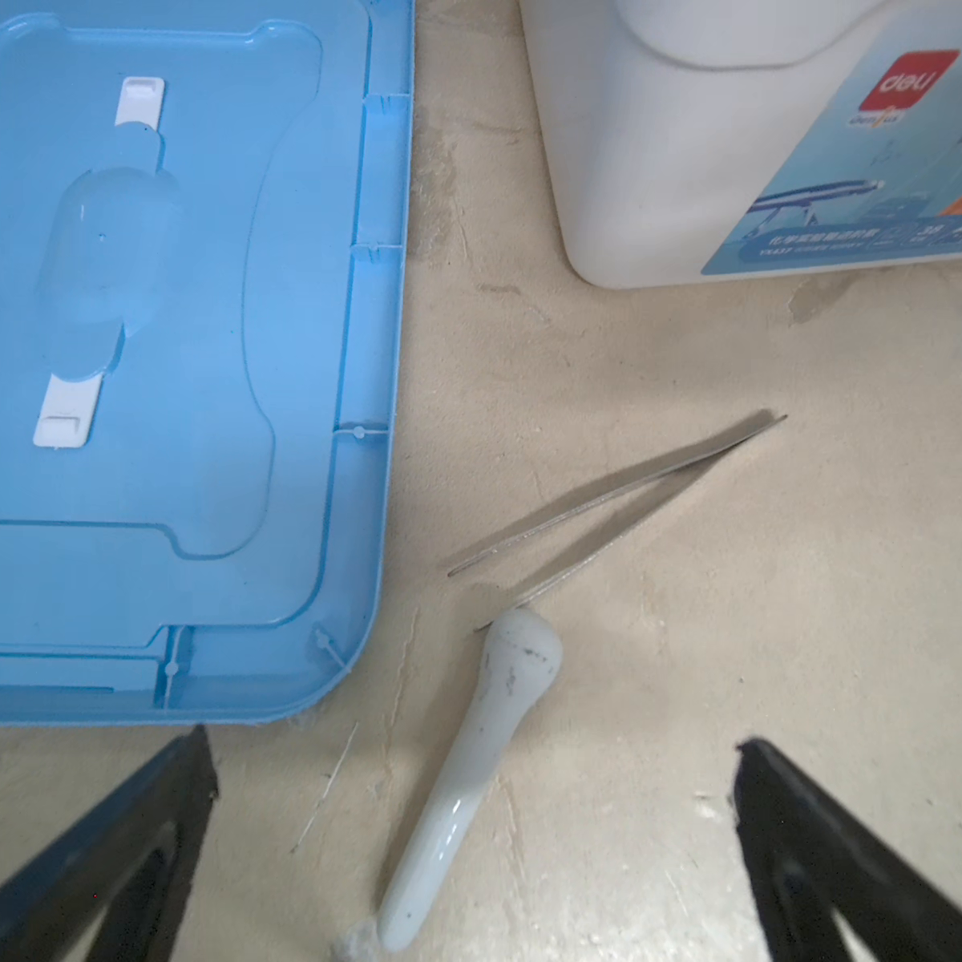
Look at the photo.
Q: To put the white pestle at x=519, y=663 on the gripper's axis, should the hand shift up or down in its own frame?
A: down
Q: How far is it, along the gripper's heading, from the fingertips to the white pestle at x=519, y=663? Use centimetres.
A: approx. 6.0 centimetres
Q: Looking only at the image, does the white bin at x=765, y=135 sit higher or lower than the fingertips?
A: higher
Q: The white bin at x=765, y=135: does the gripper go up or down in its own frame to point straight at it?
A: up
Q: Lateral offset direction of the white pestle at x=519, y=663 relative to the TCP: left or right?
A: right
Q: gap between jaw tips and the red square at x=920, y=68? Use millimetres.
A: approx. 182 millimetres
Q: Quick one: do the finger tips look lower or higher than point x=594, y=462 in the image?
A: lower
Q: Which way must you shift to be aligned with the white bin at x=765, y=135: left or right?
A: right
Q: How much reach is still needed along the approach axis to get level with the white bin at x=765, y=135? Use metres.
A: approx. 0.105 metres
